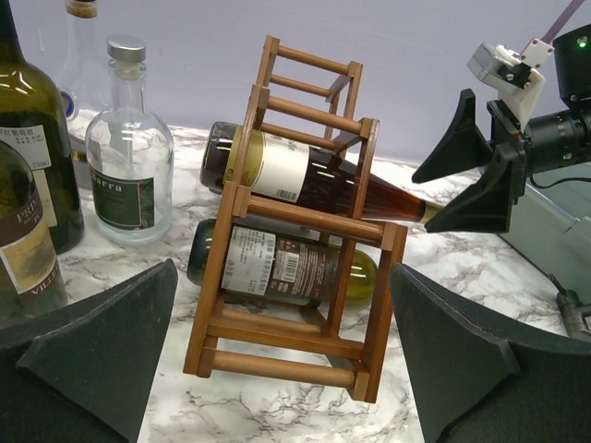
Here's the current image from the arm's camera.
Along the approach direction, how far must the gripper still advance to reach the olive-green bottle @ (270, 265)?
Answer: Around 12.5 centimeters to go.
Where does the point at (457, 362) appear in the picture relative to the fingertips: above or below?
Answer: In the picture, the point at (457, 362) is below the fingertips.
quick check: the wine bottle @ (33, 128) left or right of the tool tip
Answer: Hmm, left.
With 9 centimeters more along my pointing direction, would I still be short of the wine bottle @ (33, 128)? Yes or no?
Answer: yes
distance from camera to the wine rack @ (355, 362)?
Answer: Estimated at 26.1 centimeters.
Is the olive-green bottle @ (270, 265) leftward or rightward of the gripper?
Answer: That's left.
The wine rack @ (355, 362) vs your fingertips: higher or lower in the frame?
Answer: In the frame, the wine rack @ (355, 362) appears lower than the fingertips.
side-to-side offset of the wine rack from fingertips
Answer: Just about 4.8 centimeters right.
